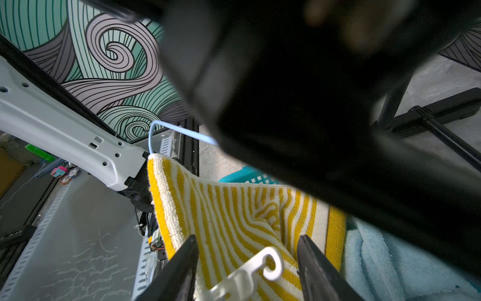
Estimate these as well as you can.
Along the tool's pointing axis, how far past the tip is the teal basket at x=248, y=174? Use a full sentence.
Depth-wise, along the approach, the teal basket at x=248, y=174 lies in front of the fingers by 0.169m.
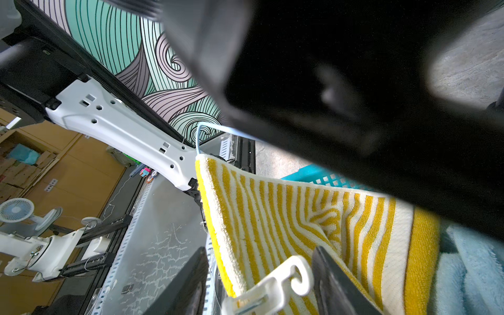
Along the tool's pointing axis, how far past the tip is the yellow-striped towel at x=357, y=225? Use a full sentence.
Depth-wise, along the approach, the yellow-striped towel at x=357, y=225 lies in front of the fingers by 0.093m.
